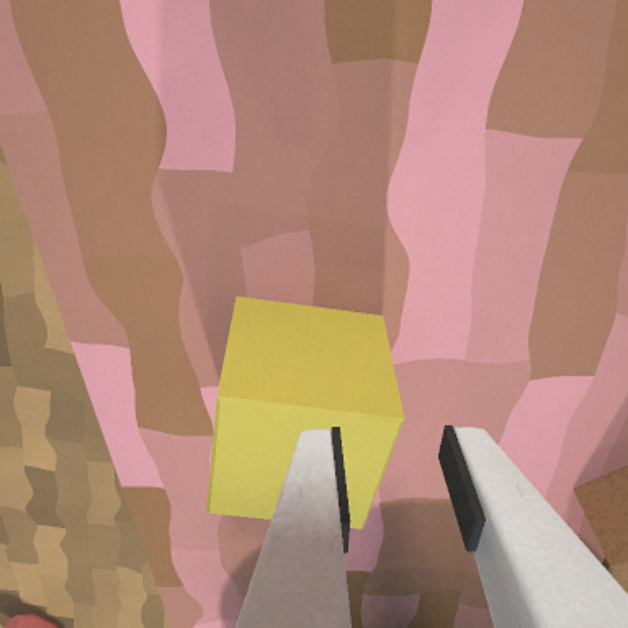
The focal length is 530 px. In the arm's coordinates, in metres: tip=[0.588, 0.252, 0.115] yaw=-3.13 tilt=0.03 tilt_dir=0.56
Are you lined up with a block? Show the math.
Block: at (295, 393)
Going straight down, the gripper lands at: (362, 278)
Offset right in the image ~ -0.021 m
Offset up in the image ~ -0.010 m
Image right, in the arm's axes = (cos(yaw), sin(yaw)) = (cos(-3.13), sin(-3.13)) = (-1.000, -0.012)
Image up, in the arm's axes = (-sin(yaw), cos(yaw)) = (0.012, -1.000)
Move = offset right * image right + offset up * image up = -0.021 * (-1.000, -0.012) + (-0.010) * (0.012, -1.000) = (0.021, 0.010) m
Goal = tip + move = (0.588, 0.252) + (0.021, 0.010) = (0.609, 0.262) m
Length of the move = sqrt(0.021**2 + 0.010**2) = 0.023 m
Lined up (within 0.02 m)? 0.023 >= 0.02, so no
